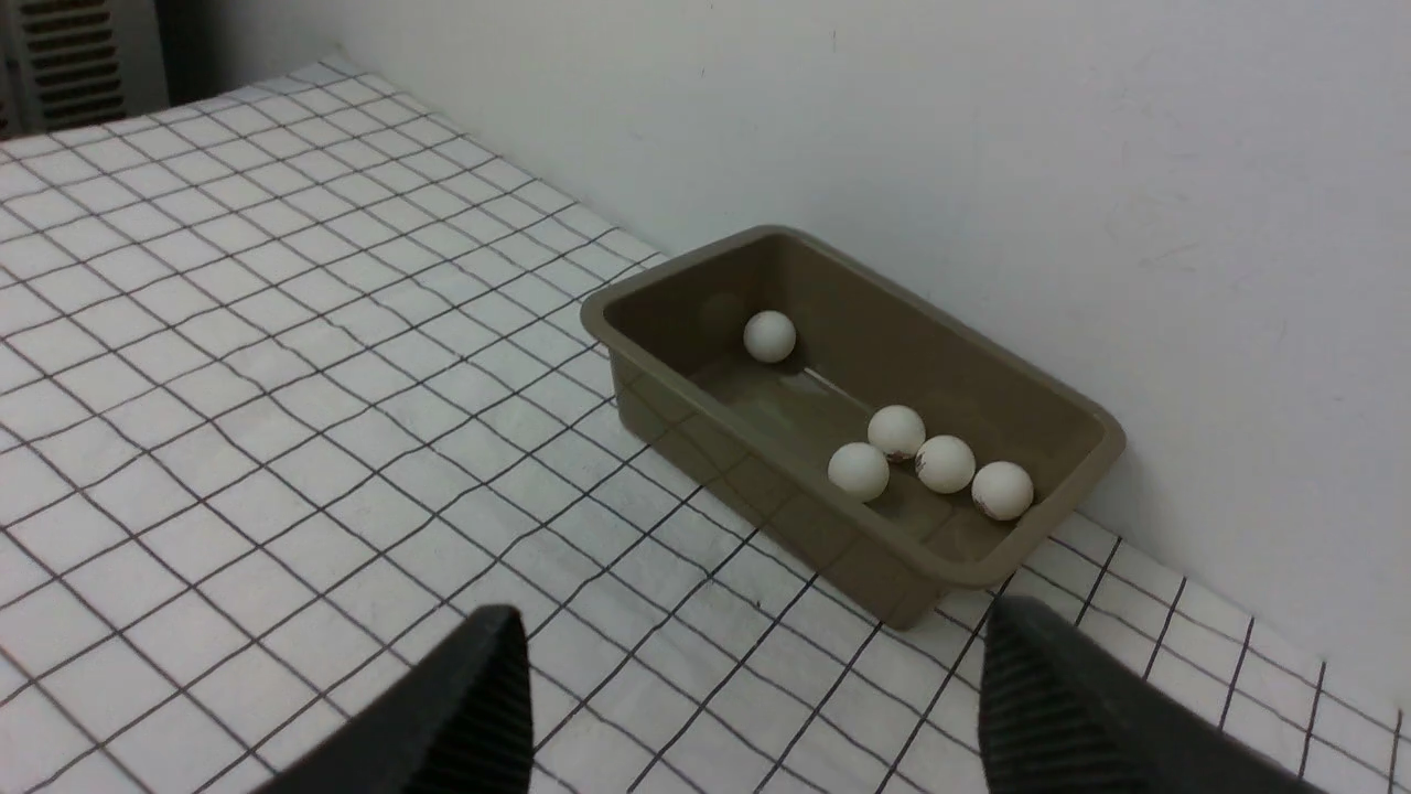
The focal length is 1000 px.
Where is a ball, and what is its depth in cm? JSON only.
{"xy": [860, 472], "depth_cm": 65.9}
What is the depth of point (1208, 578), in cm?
67.6
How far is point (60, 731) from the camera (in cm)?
43.7
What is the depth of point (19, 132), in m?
0.994
